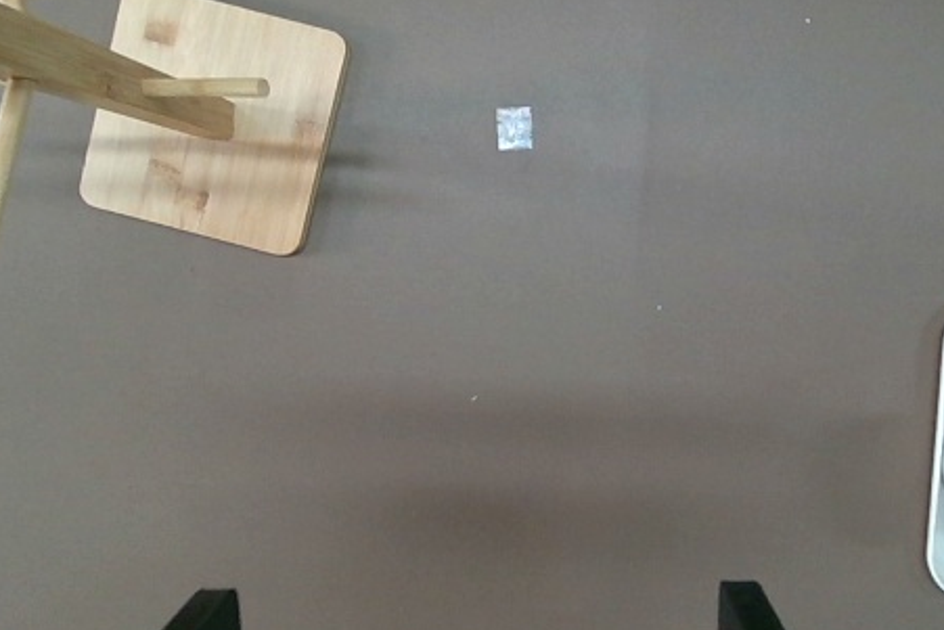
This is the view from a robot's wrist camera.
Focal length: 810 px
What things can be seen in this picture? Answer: A wooden stand with pegs and a square base, a small shiny silvery square, a few tiny white specks, part of a pale-rimmed object at the right edge, and two dark gripper tips, all over a grey-brown surface.
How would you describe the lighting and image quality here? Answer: Dim, soft lighting; slightly grainy
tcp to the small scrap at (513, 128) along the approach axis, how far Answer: 41.8 centimeters
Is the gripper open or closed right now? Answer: Open
